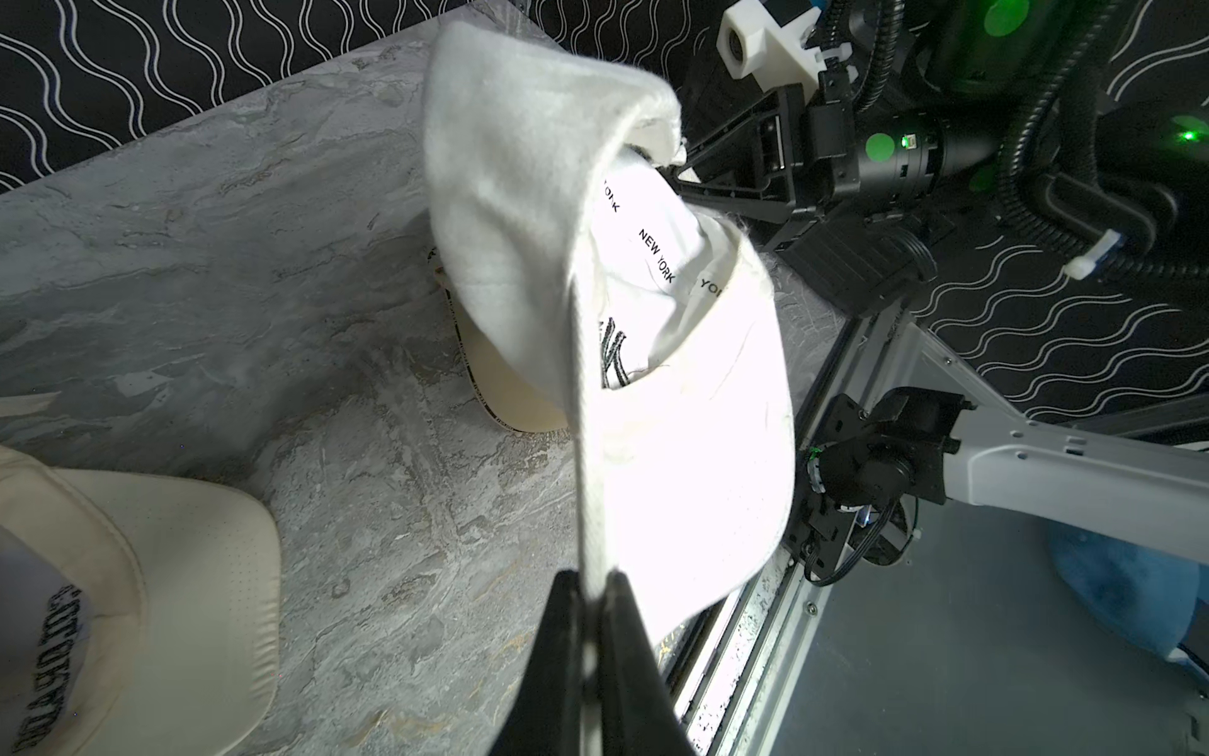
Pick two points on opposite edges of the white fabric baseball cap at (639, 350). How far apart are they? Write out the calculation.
Real span ≈ 20.7 cm
Endpoints: (502, 36), (741, 583)
Apparent span = √((741 − 502)² + (583 − 36)²) = 597 px
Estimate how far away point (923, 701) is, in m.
0.40
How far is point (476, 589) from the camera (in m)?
0.35
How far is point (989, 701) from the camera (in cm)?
42.0
